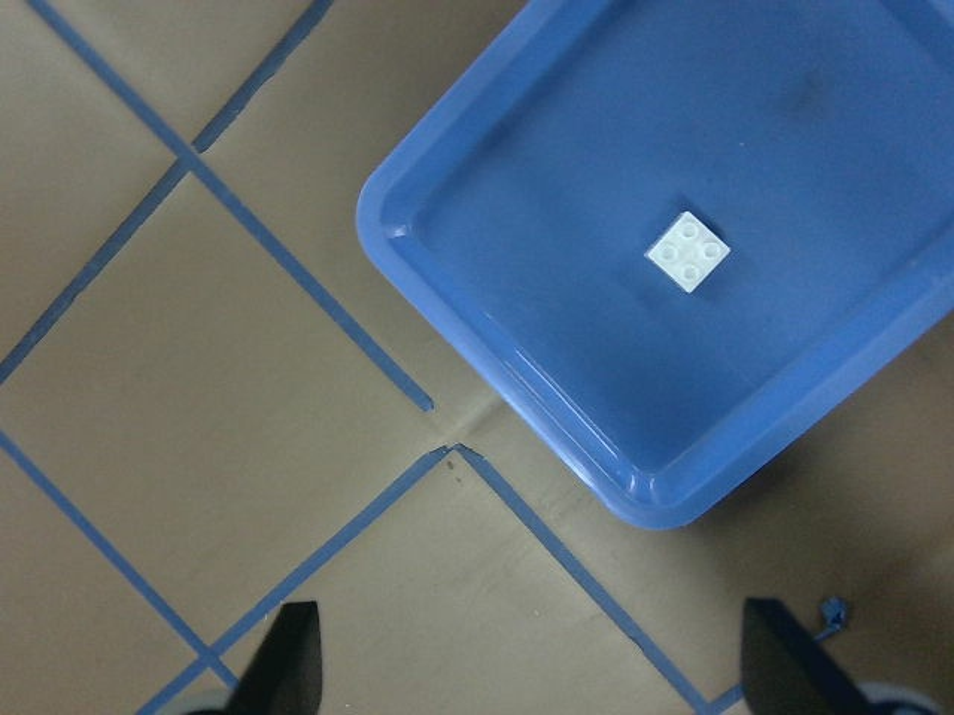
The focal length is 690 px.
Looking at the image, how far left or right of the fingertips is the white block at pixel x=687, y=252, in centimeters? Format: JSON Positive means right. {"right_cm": 9.8}
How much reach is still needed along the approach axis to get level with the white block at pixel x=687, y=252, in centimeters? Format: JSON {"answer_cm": 22.9}
